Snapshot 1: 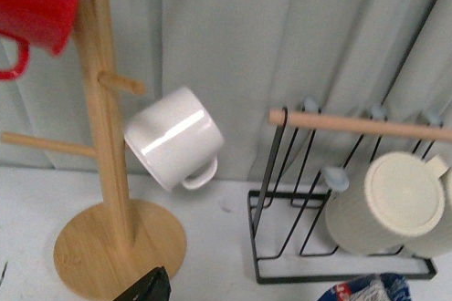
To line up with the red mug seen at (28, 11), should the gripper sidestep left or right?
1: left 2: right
1
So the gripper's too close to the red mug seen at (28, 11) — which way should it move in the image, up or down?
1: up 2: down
2
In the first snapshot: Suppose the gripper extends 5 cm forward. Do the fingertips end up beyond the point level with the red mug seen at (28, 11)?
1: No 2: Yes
1
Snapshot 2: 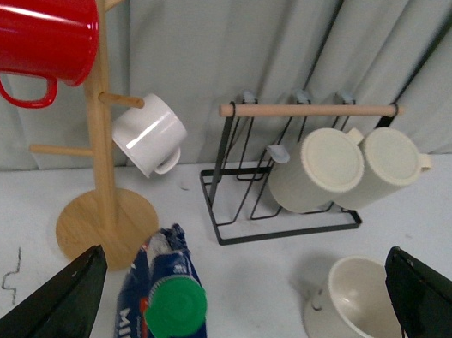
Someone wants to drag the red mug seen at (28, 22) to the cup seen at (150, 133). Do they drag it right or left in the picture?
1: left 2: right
2
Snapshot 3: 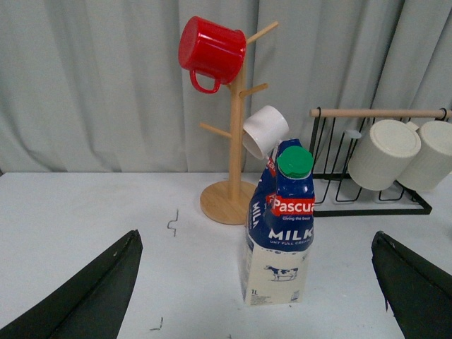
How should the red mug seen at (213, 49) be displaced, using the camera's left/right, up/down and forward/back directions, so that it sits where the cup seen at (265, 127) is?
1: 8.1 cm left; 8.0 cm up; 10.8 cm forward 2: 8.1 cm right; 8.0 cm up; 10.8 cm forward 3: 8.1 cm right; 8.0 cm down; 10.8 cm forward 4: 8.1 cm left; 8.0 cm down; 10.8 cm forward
3
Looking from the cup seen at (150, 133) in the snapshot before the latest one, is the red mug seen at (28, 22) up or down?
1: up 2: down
1
